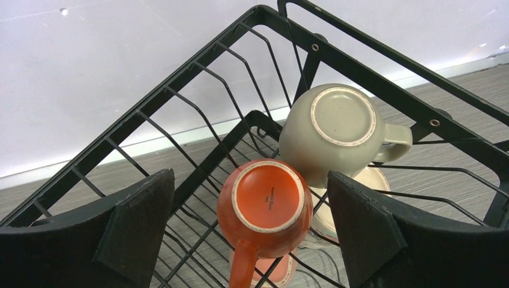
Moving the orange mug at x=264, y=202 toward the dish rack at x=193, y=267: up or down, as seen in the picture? down
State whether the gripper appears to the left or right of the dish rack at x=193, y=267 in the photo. right
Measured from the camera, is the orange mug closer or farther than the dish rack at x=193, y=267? closer
